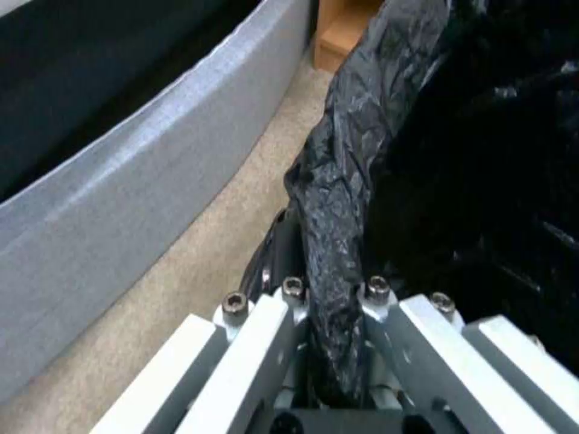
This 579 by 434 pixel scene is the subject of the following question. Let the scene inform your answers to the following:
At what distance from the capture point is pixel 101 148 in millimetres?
357

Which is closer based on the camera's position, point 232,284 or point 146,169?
point 146,169

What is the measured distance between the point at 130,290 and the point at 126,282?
0.018 m

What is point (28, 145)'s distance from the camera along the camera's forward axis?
295 millimetres

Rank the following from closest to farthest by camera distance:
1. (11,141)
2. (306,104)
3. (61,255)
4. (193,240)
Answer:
(11,141) → (61,255) → (193,240) → (306,104)

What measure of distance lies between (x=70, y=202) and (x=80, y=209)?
0.012m

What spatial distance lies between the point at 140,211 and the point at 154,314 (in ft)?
0.410

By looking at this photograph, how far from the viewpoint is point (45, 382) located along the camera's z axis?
0.393 m

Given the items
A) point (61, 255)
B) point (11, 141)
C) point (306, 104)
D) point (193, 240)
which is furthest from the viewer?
point (306, 104)

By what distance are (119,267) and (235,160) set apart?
24.5 centimetres

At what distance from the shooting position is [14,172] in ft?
0.961

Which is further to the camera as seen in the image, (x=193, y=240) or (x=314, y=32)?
(x=314, y=32)

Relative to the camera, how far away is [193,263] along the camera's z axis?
49.5 cm

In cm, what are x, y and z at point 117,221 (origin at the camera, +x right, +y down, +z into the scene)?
(-23.0, 0.5, 39.0)

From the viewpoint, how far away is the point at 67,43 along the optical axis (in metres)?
0.295

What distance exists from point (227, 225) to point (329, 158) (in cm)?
44.0

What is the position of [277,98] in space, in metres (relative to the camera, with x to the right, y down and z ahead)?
(-0.027, -0.199, 0.657)

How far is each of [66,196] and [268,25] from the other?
39.0 centimetres

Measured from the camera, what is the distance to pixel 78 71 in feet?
1.030

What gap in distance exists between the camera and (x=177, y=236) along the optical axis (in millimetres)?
504

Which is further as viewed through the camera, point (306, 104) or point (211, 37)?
point (306, 104)

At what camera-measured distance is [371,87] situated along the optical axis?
0.403 ft

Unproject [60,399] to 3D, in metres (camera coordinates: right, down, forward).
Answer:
(-0.307, 0.183, 0.386)
